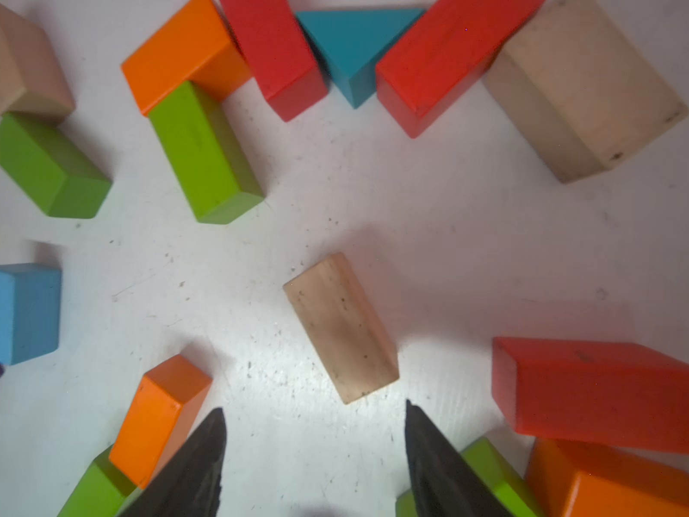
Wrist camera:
Question: Camera-to-spot at pixel column 651, row 361 range?
Answer: 0.126 metres

Question: Would you say the spot at pixel column 604, row 481 or the spot at pixel column 23, row 495 is farther from the camera?
Answer: the spot at pixel column 23, row 495

Question: What's the camera's distance to the spot at pixel column 600, row 384?
Answer: 0.120 metres

Question: How far is the spot at pixel column 5, row 34 from me, looking through this camera?
Answer: 0.159 metres

Question: Please report the distance between the lens and the spot at pixel column 192, row 336.
Answer: 0.178 metres

Question: Depth estimate for the spot at pixel column 583, row 148, please.
Answer: 0.119 metres

Question: If you stretched a string from the spot at pixel column 604, row 481 straight to the spot at pixel column 23, row 495, how long would it be?
Answer: 0.378 metres

